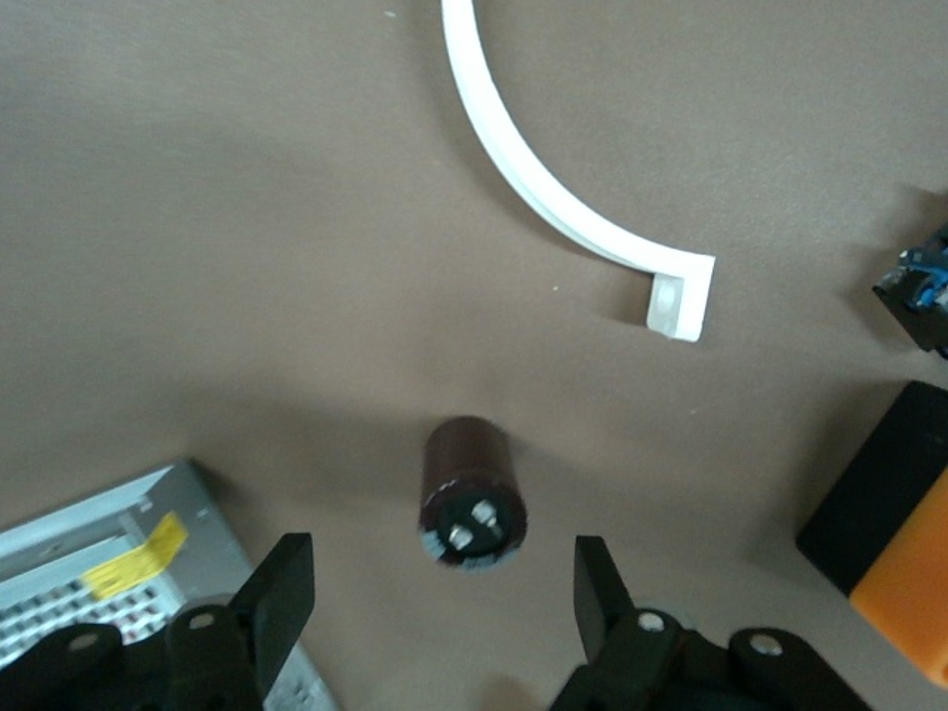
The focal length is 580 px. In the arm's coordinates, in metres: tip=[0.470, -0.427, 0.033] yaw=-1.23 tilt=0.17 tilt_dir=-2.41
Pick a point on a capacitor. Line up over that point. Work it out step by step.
Capacitor: pixel (474, 498)
Spot straight below the gripper: (442, 506)
Offset right in the image ≈ 0.009 m
Offset up in the image ≈ 0.026 m
Image right, in the arm's axes = (cos(yaw), sin(yaw)) = (cos(-1.23), sin(-1.23)) = (0.334, -0.942)
Image up, in the arm's axes = (-sin(yaw), cos(yaw)) = (0.942, 0.334)
Move = offset right * image right + offset up * image up = 0.009 * (0.334, -0.942) + 0.026 * (0.942, 0.334) = (0.027, 0.000) m
New position = tip + move = (0.470, -0.427) + (0.027, 0.000) = (0.497, -0.427) m
Distance to move = sqrt(0.027^2 + 0.000^2) = 0.027 m
Lined up already (within 0.02 m)? 0.027 >= 0.02, so no
